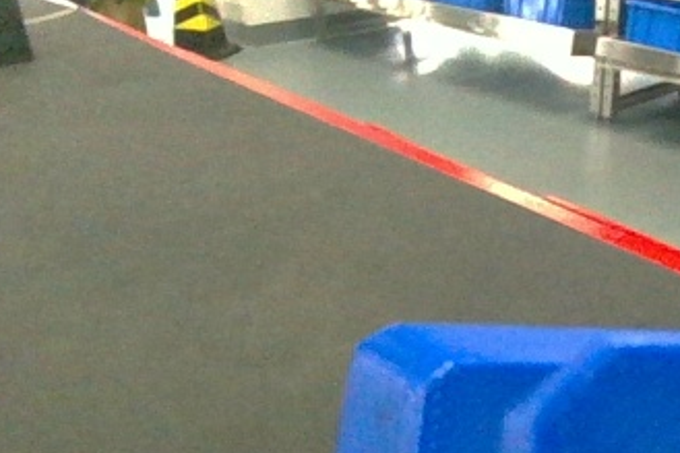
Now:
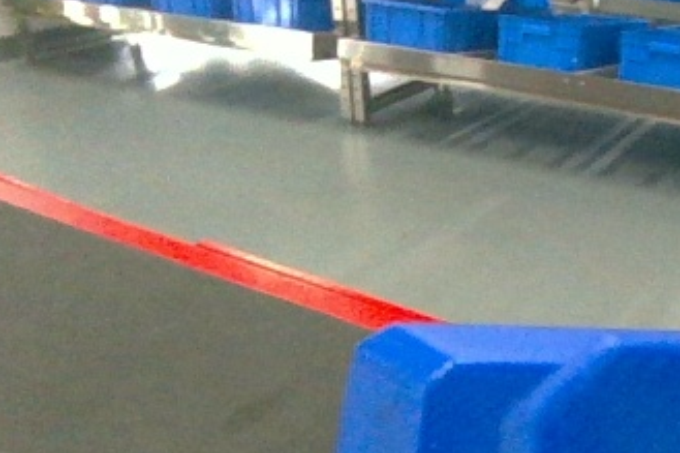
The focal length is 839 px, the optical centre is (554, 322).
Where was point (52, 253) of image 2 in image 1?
[436, 197]
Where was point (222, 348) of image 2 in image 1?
[593, 292]
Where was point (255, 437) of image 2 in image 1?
hidden
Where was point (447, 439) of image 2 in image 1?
on the gripper
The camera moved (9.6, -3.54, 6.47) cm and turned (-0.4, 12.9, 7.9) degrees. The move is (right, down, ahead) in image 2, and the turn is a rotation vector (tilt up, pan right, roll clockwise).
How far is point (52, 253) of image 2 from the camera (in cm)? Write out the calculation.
Match in image 1: (436, 197)
Lens distortion: small
Corrected for the turn = (436, 197) rotated by (0.4, -12.9, -7.9) degrees = (216, 215)
Disparity in x = 216 - 52 = 164 px
Pixels from centre = 216 - 554 = -338 px
Depth = (focal length · move right - pixels from centre · move ahead) / disparity = (839 · 9.6 - (-338) · 6.47) / 164 = (8054.4 - (-2186.86)) / 164 = 10241.26 / 164 = 62.4 cm
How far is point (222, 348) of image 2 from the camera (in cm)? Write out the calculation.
Match in image 1: (593, 292)
Lens distortion: small
Corrected for the turn = (593, 292) rotated by (0.4, -12.9, -7.9) degrees = (398, 294)
Disparity in x = 398 - 222 = 176 px
Pixels from centre = 398 - 554 = -156 px
Depth = (focal length · move right - pixels from centre · move ahead) / disparity = (839 · 9.6 - (-156) · 6.47) / 176 = (8054.4 - (-1009.32)) / 176 = 9063.72 / 176 = 51.5 cm
